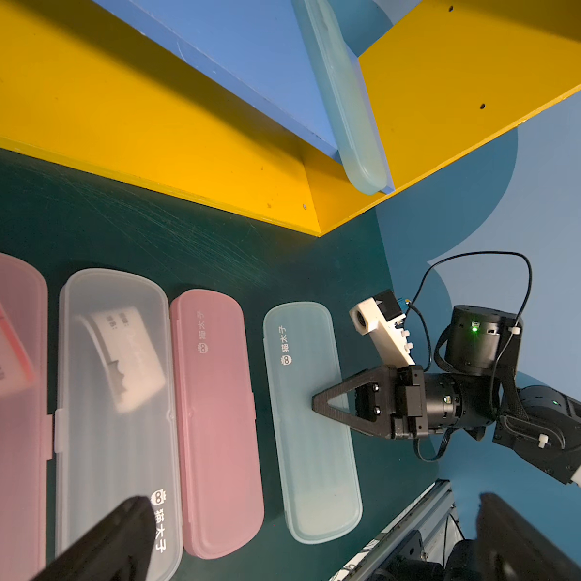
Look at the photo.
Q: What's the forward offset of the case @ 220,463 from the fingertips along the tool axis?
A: around 0.138 meters
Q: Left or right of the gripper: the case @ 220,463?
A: left
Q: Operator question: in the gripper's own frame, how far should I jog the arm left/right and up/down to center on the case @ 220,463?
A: left 0.083 meters, down 0.149 meters
